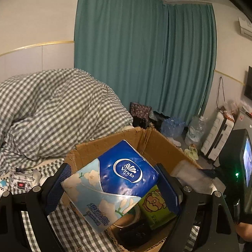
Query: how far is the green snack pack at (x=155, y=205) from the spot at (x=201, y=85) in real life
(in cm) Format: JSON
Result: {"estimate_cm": 200.7}
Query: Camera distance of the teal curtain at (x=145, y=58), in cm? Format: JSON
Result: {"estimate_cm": 167.8}
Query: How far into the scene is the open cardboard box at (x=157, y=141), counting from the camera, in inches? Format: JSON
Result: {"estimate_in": 14.5}
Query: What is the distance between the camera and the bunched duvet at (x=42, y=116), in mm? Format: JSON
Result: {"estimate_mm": 330}
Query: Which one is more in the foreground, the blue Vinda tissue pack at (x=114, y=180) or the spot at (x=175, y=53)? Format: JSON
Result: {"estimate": "blue Vinda tissue pack at (x=114, y=180)"}
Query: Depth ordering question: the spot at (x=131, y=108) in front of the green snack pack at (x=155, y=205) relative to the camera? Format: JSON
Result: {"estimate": false}
